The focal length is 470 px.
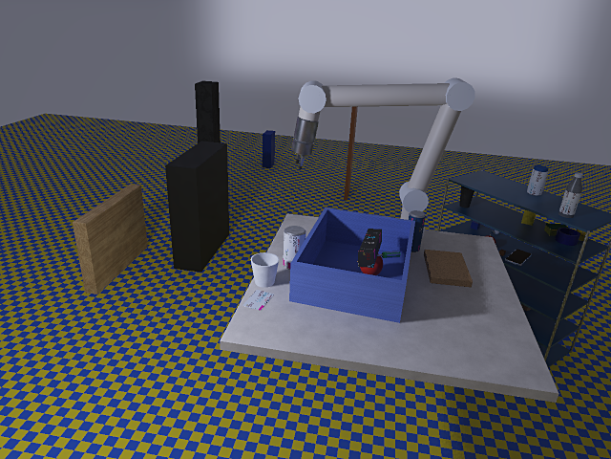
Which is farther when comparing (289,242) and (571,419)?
(571,419)

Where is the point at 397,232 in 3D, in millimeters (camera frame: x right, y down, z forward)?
(301, 11, 1537)

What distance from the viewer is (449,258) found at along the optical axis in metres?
1.506

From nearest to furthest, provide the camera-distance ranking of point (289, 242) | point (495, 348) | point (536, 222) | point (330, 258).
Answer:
point (495, 348), point (289, 242), point (330, 258), point (536, 222)

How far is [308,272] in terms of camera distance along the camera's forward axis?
122.8cm

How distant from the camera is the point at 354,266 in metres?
1.468

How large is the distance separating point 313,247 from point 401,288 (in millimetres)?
349

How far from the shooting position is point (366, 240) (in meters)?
1.360

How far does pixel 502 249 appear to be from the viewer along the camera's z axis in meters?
2.408

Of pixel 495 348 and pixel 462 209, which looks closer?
pixel 495 348

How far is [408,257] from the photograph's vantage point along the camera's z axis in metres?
1.290

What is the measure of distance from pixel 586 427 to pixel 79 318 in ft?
8.003

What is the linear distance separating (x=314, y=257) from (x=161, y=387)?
1.064 meters

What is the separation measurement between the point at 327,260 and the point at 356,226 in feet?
0.541

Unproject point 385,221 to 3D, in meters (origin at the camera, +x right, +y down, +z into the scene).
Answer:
(0.260, -0.026, 1.532)

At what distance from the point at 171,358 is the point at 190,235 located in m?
0.837

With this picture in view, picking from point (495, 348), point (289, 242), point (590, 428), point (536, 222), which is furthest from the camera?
point (536, 222)

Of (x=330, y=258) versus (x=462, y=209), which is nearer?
(x=330, y=258)

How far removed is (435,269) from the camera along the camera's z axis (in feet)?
4.725

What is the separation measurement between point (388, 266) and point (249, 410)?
37.14 inches

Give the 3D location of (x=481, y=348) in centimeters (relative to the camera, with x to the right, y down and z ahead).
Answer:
(42.8, 28.9, 114.2)

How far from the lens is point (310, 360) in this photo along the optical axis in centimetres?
110.0

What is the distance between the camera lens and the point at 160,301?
263.5 cm
